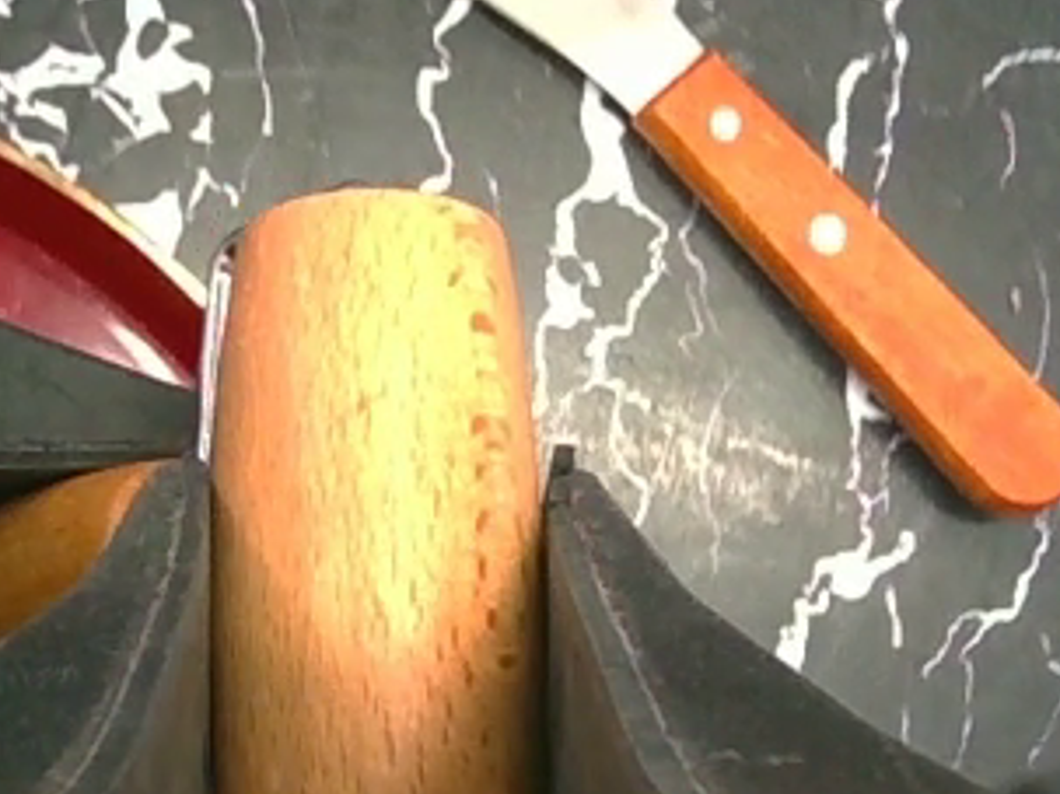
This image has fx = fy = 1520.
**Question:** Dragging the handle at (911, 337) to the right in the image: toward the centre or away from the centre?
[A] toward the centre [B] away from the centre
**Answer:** B

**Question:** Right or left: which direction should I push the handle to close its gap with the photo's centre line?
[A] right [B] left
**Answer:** B

